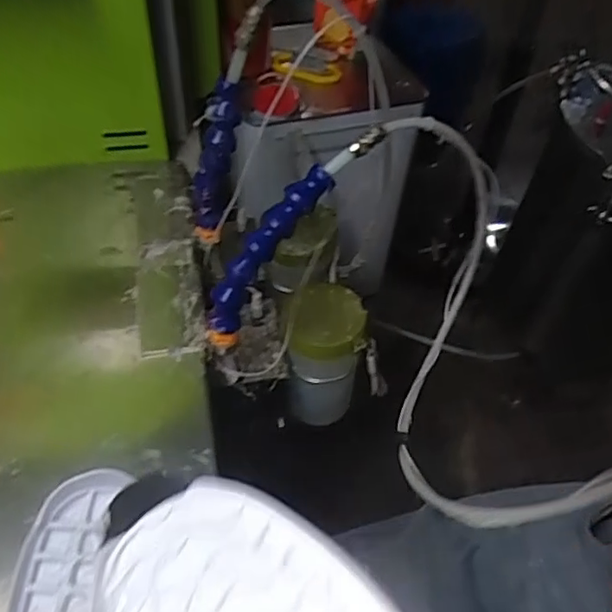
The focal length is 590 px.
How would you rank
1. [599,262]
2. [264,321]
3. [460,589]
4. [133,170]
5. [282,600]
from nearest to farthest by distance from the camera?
[282,600]
[460,589]
[264,321]
[133,170]
[599,262]

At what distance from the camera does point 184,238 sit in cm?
50.3

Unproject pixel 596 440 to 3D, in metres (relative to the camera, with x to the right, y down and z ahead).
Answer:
(0.576, 0.266, 1.165)

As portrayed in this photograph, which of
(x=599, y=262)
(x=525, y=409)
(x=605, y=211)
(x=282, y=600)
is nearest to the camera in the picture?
(x=282, y=600)

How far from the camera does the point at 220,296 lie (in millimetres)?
411

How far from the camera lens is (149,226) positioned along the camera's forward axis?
508 millimetres

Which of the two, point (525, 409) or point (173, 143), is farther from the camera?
point (525, 409)

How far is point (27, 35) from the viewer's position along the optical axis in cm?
46.3

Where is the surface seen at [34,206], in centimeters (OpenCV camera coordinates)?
(-25.8, -9.5, 56.0)

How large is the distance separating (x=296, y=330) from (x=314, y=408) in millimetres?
101

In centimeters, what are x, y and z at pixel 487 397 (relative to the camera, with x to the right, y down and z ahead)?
(37.7, 18.9, 122.0)

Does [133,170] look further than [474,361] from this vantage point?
No

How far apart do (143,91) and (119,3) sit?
0.261 ft

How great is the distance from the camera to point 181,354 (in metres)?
0.43

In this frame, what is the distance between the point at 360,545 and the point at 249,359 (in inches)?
7.72

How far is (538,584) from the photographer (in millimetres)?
420

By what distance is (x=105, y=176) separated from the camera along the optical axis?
577 millimetres

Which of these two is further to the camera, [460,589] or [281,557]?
[460,589]

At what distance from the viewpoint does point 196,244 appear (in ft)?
1.66

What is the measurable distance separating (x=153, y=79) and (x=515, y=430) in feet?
3.27

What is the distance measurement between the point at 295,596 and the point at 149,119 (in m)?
0.45

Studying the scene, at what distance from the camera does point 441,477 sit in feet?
3.83

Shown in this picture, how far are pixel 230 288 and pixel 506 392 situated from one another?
3.156 feet
